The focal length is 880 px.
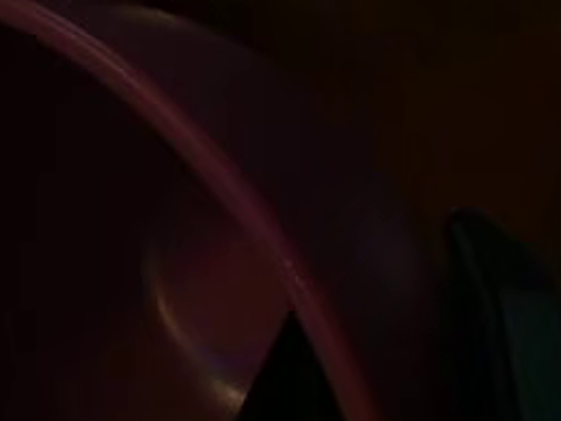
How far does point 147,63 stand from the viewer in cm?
6.4

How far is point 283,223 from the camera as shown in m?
0.064

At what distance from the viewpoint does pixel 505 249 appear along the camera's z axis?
3.36 inches

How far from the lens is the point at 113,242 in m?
0.137

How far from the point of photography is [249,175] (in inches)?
2.50

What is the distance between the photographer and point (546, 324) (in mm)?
76
